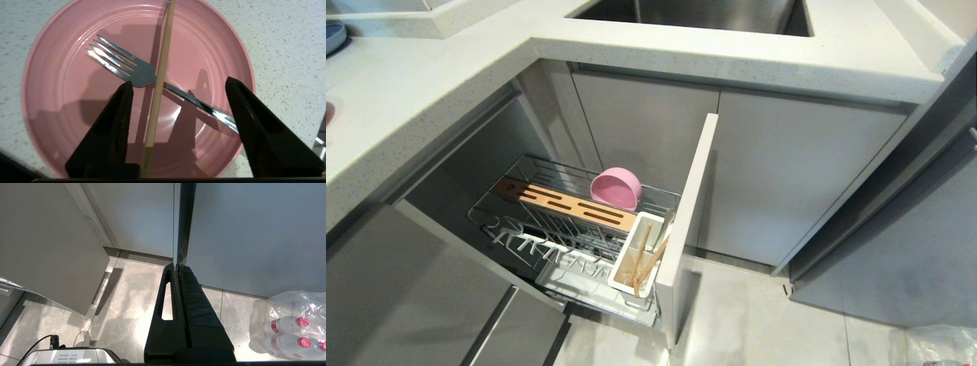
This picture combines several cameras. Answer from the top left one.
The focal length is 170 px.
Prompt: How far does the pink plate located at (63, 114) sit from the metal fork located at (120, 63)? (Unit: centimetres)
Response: ~6.9 centimetres

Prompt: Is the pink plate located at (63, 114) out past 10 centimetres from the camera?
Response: yes

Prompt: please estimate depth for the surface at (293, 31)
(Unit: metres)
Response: ~0.201 metres

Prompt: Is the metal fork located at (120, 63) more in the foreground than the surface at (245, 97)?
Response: no

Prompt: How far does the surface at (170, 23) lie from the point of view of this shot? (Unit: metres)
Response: ~0.155 metres

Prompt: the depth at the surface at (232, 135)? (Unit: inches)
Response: ~6.0 inches

